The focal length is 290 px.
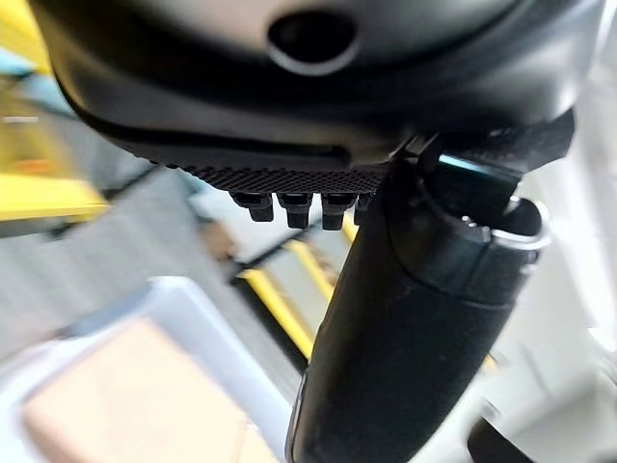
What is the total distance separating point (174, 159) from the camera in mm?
65

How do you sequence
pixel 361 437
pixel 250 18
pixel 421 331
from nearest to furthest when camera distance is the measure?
1. pixel 250 18
2. pixel 421 331
3. pixel 361 437

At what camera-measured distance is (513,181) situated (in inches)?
2.26

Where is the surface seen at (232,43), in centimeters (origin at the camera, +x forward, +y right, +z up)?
(4.5, -1.3, 3.1)

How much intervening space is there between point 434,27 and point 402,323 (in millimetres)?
56

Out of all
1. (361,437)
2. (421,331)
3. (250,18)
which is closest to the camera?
(250,18)

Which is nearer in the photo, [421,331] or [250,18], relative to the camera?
[250,18]

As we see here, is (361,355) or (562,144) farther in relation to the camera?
(361,355)

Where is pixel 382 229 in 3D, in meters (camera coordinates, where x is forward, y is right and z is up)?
(0.066, 0.014, 0.004)

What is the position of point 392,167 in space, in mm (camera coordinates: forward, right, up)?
(64, 16, 17)

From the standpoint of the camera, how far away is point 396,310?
0.07m

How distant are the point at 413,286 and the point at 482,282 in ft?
0.04

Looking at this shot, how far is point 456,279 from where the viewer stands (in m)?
0.06

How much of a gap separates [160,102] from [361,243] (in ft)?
0.16

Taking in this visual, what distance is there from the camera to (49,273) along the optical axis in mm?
919

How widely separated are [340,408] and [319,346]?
0.02m

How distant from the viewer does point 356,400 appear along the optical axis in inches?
3.25

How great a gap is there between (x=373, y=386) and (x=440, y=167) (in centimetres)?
5.8

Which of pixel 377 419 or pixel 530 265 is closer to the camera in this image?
pixel 530 265

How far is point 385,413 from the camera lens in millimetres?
82

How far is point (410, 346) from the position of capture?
0.231ft

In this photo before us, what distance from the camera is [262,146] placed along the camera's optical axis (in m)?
0.06

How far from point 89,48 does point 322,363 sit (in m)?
0.09
